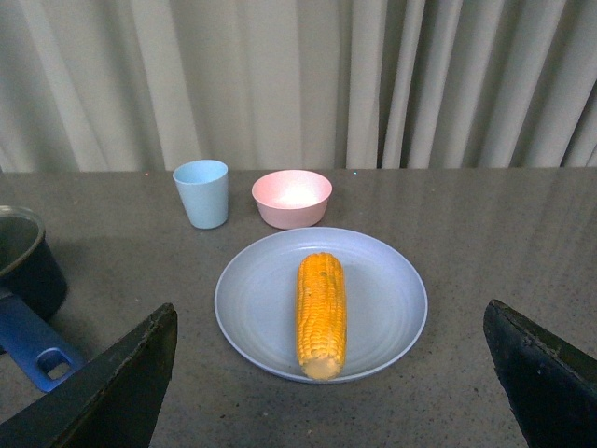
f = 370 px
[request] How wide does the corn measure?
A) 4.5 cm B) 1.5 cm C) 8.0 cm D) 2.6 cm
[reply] A)
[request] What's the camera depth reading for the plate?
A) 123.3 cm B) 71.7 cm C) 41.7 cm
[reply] C)
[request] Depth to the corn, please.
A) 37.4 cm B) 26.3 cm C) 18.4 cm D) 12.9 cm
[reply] A)
